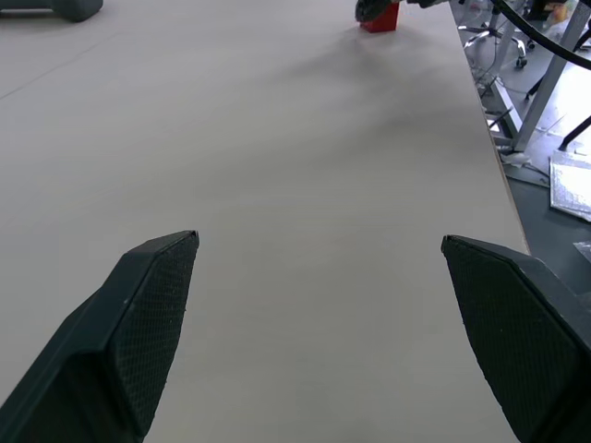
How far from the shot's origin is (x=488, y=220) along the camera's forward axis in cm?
18.7

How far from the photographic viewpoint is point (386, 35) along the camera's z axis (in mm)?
403

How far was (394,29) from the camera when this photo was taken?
41.2 centimetres

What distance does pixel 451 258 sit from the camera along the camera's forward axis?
3.81 inches

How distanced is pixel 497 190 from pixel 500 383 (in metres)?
0.159

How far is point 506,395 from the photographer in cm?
7.1

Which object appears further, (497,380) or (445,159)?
(445,159)

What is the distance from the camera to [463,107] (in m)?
0.272

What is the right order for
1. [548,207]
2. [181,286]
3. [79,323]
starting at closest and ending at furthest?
[79,323], [181,286], [548,207]

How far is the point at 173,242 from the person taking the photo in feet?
0.279

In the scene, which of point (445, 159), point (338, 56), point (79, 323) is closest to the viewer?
point (79, 323)

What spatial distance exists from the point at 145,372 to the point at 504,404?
7.0cm

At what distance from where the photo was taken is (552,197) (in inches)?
50.16

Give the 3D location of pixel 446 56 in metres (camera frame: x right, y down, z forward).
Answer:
(0.145, -0.160, 0.347)

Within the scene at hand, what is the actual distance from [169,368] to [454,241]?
0.252ft

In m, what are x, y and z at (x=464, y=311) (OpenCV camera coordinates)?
(0.042, 0.022, 0.091)

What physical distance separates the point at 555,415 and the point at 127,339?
0.073 meters

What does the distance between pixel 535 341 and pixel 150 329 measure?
0.071 m

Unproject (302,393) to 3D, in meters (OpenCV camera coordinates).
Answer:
(0.002, 0.050, 0.106)

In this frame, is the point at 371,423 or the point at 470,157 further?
the point at 470,157

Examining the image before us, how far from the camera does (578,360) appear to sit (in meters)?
0.057

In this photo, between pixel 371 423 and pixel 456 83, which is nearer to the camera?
pixel 371 423

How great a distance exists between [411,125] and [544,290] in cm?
21.1
